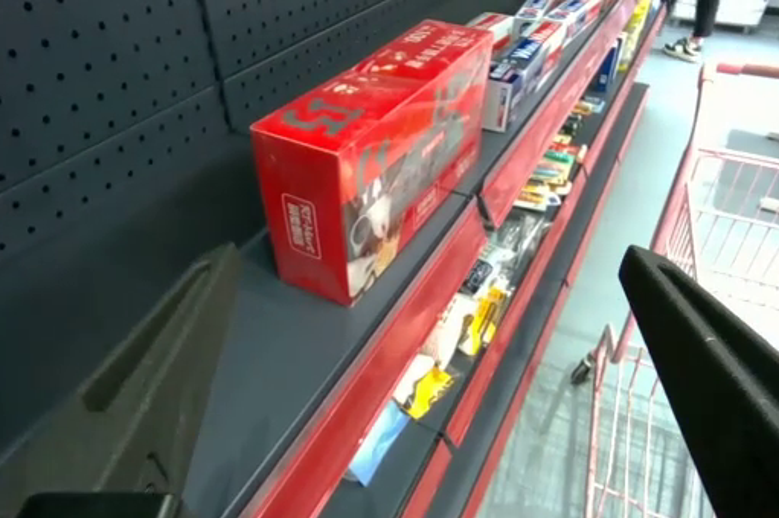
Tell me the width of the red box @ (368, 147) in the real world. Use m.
about 0.132 m

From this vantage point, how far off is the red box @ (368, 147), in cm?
about 29.7 cm

